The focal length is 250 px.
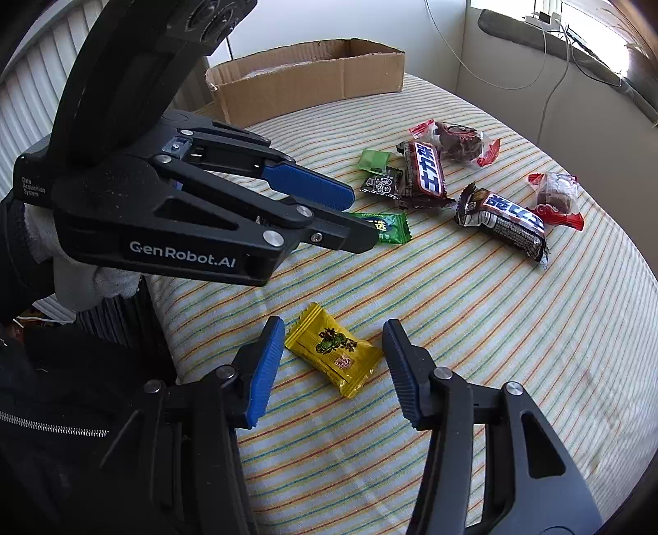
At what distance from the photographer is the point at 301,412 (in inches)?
4.09

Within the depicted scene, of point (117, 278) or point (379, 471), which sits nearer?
point (379, 471)

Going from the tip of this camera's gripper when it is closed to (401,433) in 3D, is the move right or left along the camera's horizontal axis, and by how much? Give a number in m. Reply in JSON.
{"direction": "right", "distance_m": 0.032}

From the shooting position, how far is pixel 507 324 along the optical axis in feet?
0.390

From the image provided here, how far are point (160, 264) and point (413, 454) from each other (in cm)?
12.8

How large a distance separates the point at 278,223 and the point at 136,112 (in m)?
0.069

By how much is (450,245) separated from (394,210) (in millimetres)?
46

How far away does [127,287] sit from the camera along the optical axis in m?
0.119

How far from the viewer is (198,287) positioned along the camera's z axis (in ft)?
0.476

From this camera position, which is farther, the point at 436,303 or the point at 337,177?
the point at 337,177

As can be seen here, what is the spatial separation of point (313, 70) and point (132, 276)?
10.47 inches

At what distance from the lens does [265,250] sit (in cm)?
7.3

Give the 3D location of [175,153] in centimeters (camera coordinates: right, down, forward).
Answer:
(-6.5, -4.4, 8.5)

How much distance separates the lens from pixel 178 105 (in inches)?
15.46

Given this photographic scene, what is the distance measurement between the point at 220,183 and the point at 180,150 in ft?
0.110

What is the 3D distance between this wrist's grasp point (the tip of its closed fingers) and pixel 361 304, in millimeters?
21

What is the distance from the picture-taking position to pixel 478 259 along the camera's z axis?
5.70 inches

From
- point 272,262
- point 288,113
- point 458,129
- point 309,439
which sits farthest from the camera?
point 288,113

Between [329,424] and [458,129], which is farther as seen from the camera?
[458,129]

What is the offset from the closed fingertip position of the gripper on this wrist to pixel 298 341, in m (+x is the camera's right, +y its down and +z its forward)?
(-0.017, 0.003, -0.010)

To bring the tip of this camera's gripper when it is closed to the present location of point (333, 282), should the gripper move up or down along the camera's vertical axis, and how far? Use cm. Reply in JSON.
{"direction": "up", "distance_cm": 2.4}

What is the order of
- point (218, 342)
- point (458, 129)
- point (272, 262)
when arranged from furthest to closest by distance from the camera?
point (458, 129)
point (218, 342)
point (272, 262)

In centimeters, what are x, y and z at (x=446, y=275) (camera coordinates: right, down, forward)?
(6.9, 0.9, 13.9)

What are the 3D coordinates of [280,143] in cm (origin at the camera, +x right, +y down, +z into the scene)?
(-4.8, -11.3, 22.5)

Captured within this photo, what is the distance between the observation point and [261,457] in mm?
91

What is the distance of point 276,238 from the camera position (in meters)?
0.078

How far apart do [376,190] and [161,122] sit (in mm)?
144
